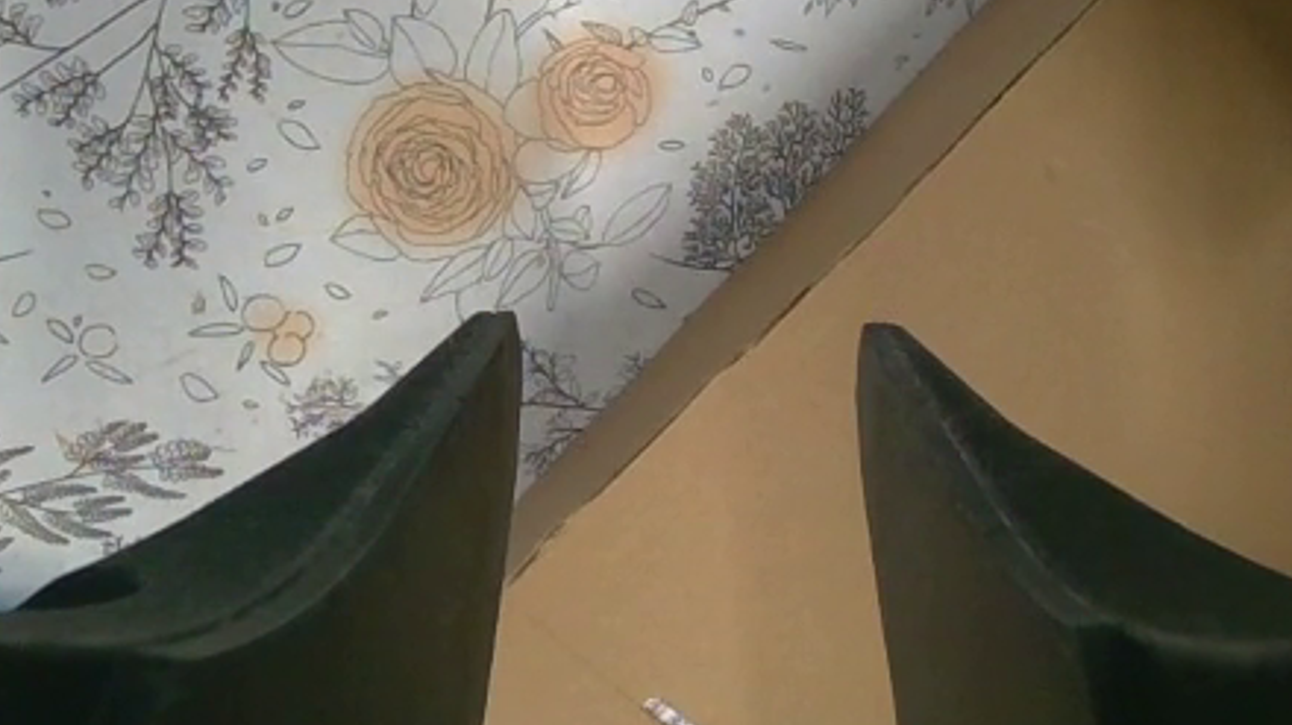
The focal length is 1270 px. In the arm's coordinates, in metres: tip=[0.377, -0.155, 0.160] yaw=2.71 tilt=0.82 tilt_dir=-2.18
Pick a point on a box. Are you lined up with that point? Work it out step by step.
Box: at (1152, 206)
Spot straight below the gripper: (587, 216)
Error right in the image ≈ 0.142 m
Error up in the image ≈ 0.000 m
Image right, in the arm's axes = (cos(yaw), sin(yaw)) = (cos(2.71), sin(2.71)) = (-0.908, 0.418)
Image up, in the arm's axes = (-sin(yaw), cos(yaw)) = (-0.418, -0.908)
Move = error right × image right + error up × image up = 0.142 × (-0.908, 0.418) + 0.000 × (-0.418, -0.908) = (-0.129, 0.059) m
Goal = tip + move = (0.377, -0.155) + (-0.129, 0.059) = (0.248, -0.096) m
Length of the move = √((-0.129)² + 0.059²) = 0.142 m
Lined up (within 0.02 m)? 0.142 ≥ 0.02, so no
